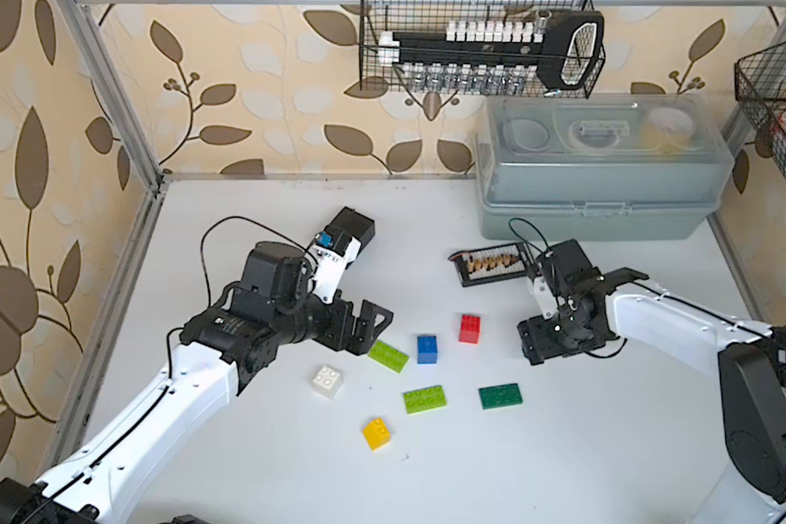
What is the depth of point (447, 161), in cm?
123.7
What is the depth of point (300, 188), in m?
1.218
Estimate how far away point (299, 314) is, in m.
0.681
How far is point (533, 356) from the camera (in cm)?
87.0
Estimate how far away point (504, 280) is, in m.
1.068
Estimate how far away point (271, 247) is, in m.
0.680
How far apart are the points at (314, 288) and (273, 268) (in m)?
0.118
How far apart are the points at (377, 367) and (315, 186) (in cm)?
43.1
